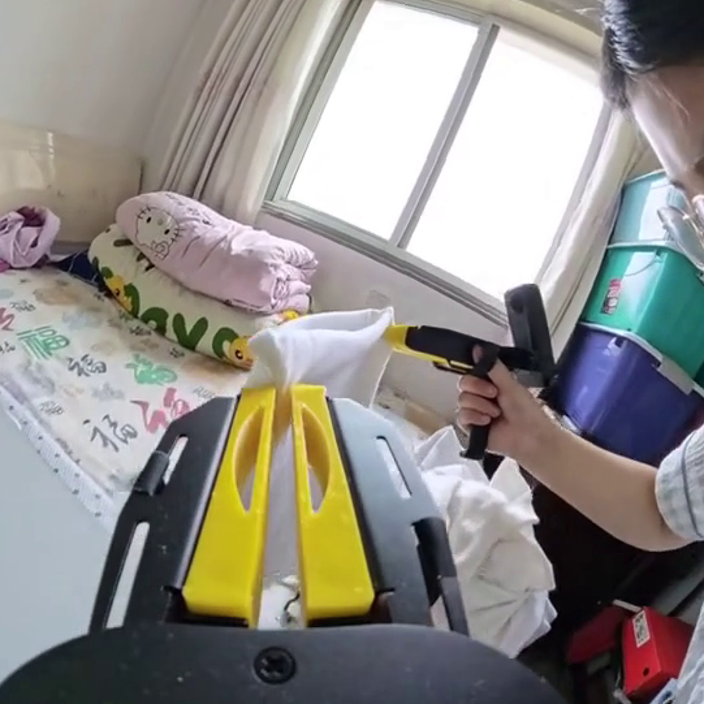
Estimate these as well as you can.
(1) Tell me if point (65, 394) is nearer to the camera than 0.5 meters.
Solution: no
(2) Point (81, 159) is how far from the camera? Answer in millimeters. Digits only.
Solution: 1373
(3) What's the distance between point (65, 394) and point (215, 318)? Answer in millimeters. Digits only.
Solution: 567
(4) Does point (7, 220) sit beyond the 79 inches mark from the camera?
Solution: no
